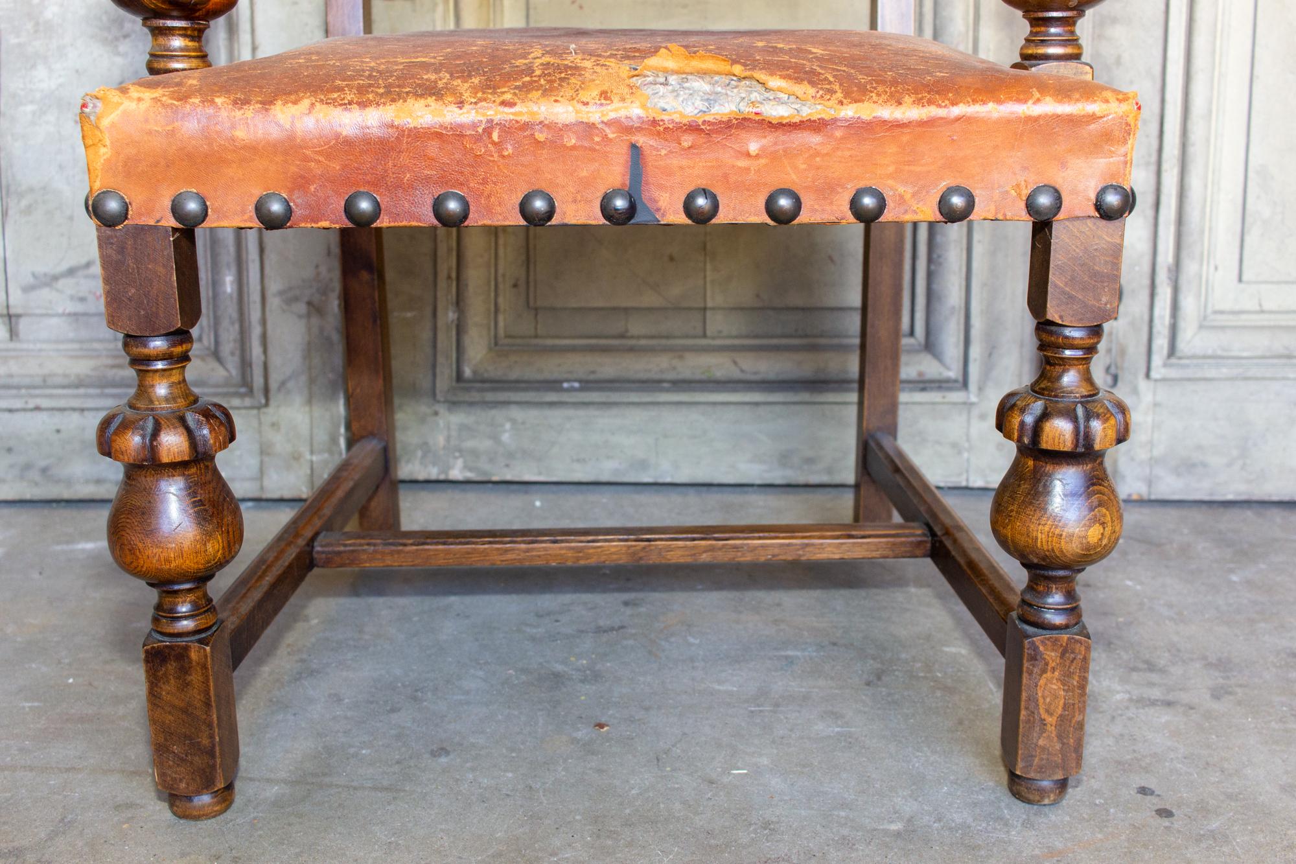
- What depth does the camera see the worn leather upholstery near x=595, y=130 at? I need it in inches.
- 41.3 inches
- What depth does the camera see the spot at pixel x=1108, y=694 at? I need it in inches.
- 51.3 inches
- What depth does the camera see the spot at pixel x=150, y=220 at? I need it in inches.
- 41.3 inches
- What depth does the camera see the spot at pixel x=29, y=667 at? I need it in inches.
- 53.4 inches
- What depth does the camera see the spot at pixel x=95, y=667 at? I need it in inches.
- 53.4 inches
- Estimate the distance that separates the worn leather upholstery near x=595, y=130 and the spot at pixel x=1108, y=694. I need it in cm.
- 55.7 centimeters
